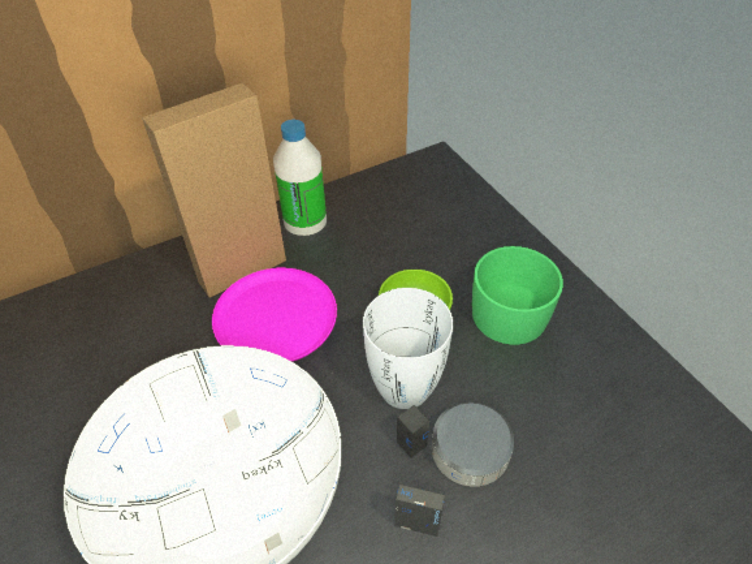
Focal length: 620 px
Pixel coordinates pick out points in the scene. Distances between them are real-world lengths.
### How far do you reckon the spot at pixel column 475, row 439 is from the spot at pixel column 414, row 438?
2.5 inches

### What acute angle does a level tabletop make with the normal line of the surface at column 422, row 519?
0 degrees

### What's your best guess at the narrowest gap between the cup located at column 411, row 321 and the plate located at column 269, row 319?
3.0 inches

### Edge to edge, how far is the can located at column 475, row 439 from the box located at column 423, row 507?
1.7 inches

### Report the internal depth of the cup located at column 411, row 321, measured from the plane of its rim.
4.7 inches

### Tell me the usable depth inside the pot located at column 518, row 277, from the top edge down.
2.5 inches

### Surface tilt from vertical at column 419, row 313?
3 degrees

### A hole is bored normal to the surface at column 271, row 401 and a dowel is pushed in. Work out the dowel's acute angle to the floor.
43 degrees

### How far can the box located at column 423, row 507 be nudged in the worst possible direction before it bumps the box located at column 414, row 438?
2.4 inches

